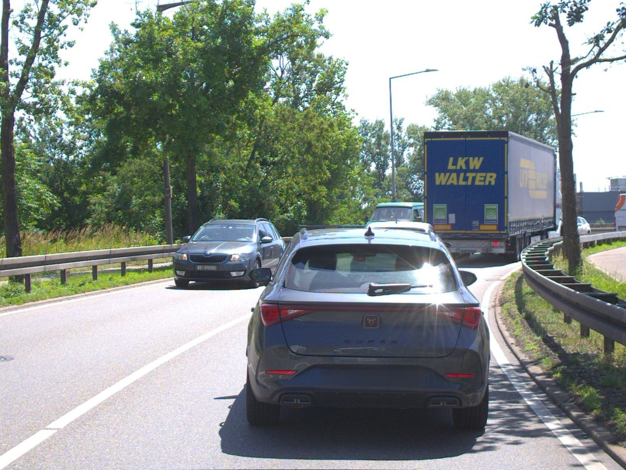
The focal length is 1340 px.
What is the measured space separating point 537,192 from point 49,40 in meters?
22.0

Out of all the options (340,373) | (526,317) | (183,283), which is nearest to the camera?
(340,373)

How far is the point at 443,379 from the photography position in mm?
8586

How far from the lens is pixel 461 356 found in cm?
852

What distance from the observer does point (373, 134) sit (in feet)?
196

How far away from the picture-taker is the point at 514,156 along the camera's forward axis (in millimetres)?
39625

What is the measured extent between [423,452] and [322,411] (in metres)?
0.79

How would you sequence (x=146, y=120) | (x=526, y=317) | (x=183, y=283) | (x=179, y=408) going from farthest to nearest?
(x=146, y=120)
(x=183, y=283)
(x=526, y=317)
(x=179, y=408)

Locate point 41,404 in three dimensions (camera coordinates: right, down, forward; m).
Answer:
(-2.20, 1.36, 10.83)

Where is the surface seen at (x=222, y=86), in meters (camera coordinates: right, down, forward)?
(-2.47, -4.04, 36.73)

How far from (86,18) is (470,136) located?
16598mm

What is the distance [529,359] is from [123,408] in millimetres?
5434

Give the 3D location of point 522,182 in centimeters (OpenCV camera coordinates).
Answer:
(630, -156, 4040)

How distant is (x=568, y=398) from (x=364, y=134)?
160 feet

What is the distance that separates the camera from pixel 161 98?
35257mm

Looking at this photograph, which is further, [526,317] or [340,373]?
[526,317]

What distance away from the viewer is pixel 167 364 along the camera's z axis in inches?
545

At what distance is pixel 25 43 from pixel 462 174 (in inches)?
708

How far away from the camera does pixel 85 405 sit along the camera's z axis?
10.8 m

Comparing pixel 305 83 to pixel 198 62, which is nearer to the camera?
pixel 198 62

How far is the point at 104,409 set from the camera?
418 inches

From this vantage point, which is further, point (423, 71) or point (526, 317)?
point (423, 71)

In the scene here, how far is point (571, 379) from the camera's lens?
12.2 metres
